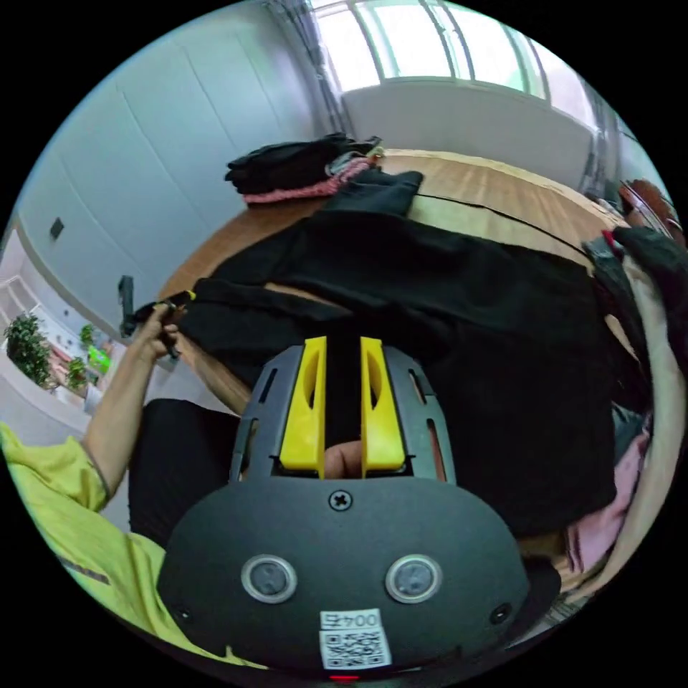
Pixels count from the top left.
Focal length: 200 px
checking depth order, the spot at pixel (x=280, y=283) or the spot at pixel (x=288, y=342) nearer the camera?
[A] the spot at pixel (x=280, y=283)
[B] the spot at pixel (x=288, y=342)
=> B
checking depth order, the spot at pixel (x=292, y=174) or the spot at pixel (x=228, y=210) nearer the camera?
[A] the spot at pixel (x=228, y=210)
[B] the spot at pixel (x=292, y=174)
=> B
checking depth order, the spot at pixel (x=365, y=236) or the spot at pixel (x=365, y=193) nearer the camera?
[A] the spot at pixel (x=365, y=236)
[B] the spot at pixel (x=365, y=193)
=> A
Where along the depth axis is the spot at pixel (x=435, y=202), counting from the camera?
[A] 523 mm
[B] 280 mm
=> A
